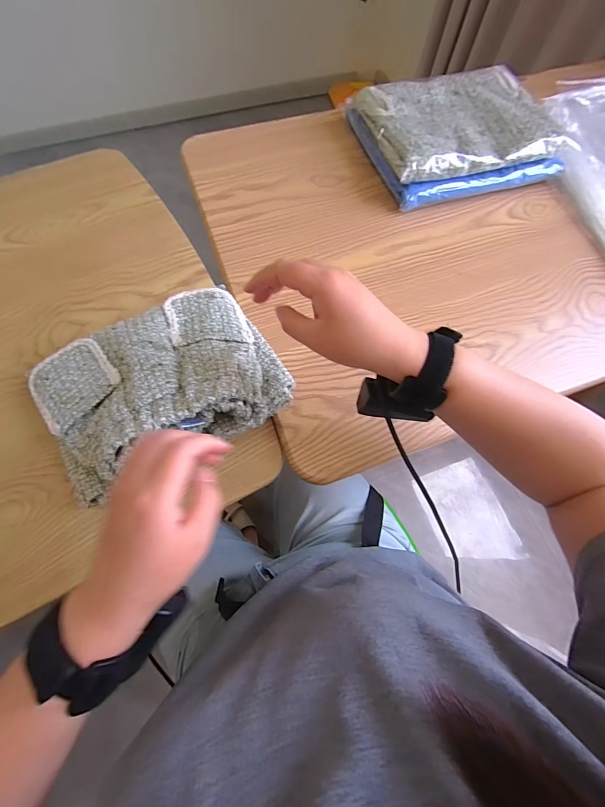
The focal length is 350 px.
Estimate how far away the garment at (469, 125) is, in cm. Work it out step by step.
Edges: (348, 107), (564, 139)
Physical size ≈ 33.0 cm
Size in pixels = √((564 - 348)² + (139 - 107)²) = 218 px
Distance = focal length · physical size / size in pixels = 350 · 33.0 / 218 = 53.0 cm
